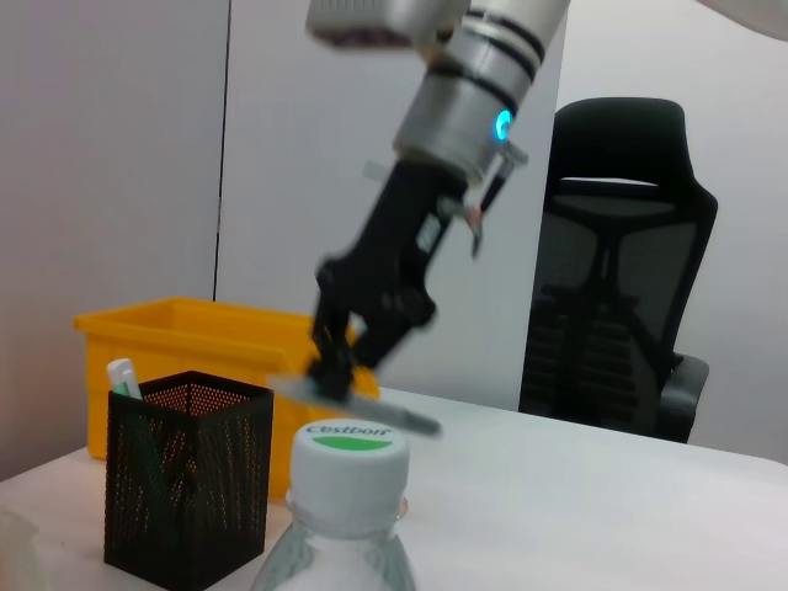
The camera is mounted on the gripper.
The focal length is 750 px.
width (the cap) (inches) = 1.2
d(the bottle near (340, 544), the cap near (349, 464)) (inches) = 0.8
